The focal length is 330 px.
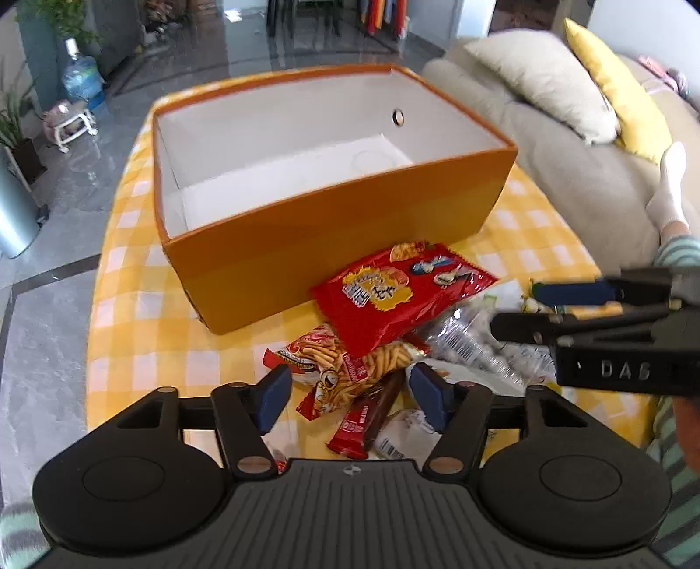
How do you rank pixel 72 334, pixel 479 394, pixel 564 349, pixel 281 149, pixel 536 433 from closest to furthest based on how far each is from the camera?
pixel 536 433
pixel 479 394
pixel 564 349
pixel 281 149
pixel 72 334

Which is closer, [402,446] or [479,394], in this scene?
[479,394]

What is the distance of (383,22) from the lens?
2.080 meters

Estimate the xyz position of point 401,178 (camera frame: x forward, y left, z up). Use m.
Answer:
(0.210, -0.033, 0.077)

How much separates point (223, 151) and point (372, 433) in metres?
0.335

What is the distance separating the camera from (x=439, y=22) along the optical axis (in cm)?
181.0

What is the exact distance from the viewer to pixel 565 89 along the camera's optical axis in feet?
1.720

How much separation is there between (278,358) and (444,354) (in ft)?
0.385

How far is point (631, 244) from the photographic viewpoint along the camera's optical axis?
40.8cm

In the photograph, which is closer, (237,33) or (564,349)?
(564,349)

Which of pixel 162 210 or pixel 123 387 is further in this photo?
pixel 123 387

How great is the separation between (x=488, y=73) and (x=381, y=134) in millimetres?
536

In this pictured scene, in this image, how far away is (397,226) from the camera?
0.835ft

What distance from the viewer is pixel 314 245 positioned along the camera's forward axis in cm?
22.2

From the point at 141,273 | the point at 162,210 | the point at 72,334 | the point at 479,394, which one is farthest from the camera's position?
the point at 72,334

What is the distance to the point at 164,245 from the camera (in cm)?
15.8

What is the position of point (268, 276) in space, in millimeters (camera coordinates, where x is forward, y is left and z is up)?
(225, 59, 11)

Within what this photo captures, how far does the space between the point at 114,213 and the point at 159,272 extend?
5.47 inches

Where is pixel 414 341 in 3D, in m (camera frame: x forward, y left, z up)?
(0.222, -0.043, -0.033)

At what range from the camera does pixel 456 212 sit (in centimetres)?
28.3

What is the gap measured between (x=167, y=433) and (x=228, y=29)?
382.1cm

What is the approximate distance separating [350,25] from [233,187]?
10.874 ft

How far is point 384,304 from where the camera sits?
0.701ft
